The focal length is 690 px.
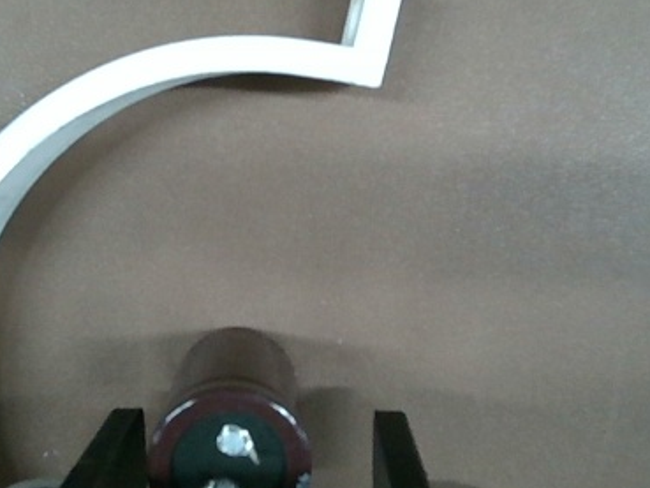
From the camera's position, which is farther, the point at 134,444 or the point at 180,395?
the point at 134,444

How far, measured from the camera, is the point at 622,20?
0.16 meters

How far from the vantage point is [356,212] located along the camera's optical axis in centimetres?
16.1

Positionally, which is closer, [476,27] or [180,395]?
[180,395]

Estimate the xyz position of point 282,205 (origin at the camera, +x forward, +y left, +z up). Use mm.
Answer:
(159, 10, 9)

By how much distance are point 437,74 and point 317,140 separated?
0.03 m

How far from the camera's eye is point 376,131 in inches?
6.27

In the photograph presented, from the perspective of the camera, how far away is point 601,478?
175 mm

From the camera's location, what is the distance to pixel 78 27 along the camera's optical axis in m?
0.15

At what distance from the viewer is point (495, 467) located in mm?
172

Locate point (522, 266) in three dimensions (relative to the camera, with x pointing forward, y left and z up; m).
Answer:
(0.167, -0.047, -0.005)

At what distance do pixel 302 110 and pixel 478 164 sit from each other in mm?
44

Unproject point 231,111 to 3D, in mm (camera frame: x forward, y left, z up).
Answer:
(156, 22, 31)

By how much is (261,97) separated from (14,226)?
64 mm

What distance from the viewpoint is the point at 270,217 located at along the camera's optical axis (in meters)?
0.16

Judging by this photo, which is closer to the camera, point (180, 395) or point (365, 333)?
point (180, 395)

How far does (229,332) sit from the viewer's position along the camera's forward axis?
0.16m

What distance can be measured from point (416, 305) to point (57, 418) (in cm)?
8.9

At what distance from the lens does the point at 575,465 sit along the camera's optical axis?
17.4cm

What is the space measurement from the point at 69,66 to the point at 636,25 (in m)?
0.13

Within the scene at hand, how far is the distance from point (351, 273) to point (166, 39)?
0.227 feet
